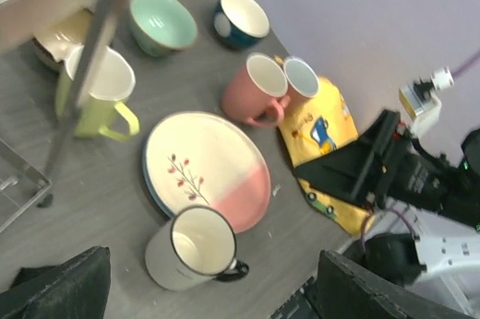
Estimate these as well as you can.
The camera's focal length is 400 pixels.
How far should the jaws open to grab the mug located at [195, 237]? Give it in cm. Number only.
11.7

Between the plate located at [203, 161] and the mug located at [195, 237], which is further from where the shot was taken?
plate

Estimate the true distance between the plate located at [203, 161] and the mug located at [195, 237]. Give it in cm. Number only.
14.6

